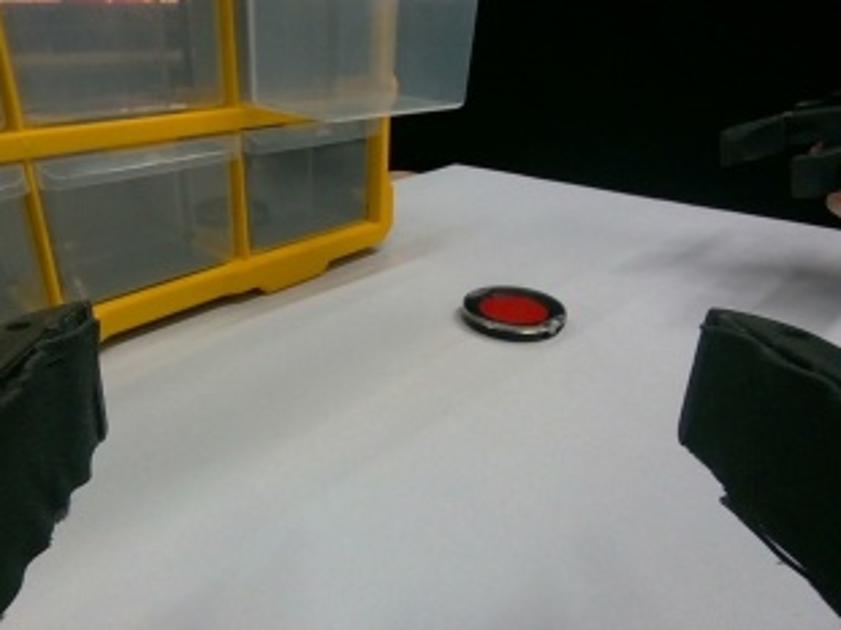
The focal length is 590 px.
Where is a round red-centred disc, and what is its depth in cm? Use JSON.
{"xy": [511, 310], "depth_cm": 35.7}
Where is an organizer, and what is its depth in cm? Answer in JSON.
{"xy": [39, 145], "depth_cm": 27.4}
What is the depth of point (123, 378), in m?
0.30
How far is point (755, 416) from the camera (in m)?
0.08
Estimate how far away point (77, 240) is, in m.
0.31
